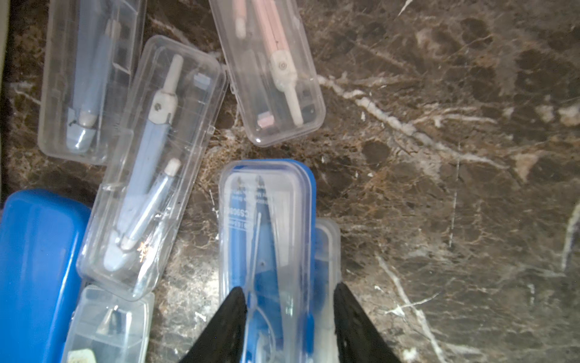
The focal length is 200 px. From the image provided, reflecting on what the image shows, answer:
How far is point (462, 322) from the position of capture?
0.122 meters

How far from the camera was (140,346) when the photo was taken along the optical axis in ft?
0.409

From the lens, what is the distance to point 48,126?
0.399 feet

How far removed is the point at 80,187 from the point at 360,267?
0.187 metres

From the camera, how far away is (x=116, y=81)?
0.394ft

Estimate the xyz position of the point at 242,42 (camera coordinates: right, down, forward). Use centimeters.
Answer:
(-2.6, -7.2, 11.4)

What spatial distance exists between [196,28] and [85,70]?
69mm

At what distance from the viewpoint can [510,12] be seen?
0.114 m

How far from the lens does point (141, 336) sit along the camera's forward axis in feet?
0.410

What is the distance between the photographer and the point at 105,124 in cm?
12.1

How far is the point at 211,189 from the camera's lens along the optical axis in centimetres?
12.8

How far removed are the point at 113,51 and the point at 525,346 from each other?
29.3cm

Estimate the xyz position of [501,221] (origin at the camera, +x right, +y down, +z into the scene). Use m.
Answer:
(0.125, 0.022, 0.119)

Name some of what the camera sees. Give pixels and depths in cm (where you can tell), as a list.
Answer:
- tabletop [439,156]: 11.9 cm
- blue-rimmed compass case [267,226]

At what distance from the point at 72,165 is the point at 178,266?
0.094 metres
